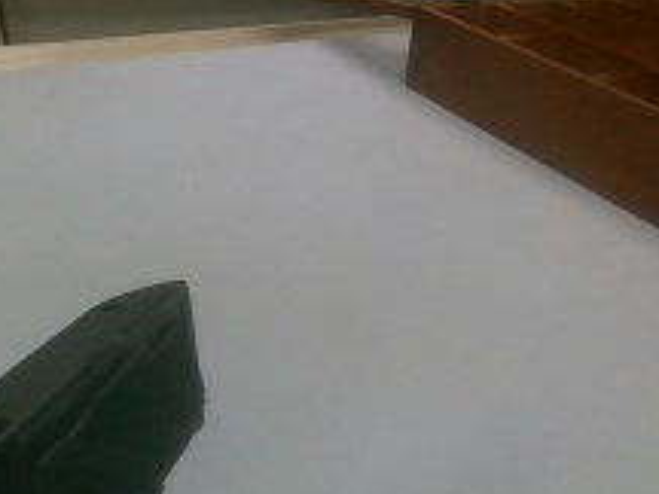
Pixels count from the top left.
The camera depth at point x=120, y=474 is seven centimetres.
Of point x=68, y=285 and point x=324, y=407, the lower depth value goes to point x=324, y=407.
The image puts point x=141, y=425 at a depth of seven centimetres.
The depth of point x=648, y=86 is thirty-five centimetres.
The camera sees point x=47, y=99 at a depth of thirty-six centimetres.
Taking depth into account, point x=93, y=230 and point x=47, y=99 are thirteen centimetres apart.
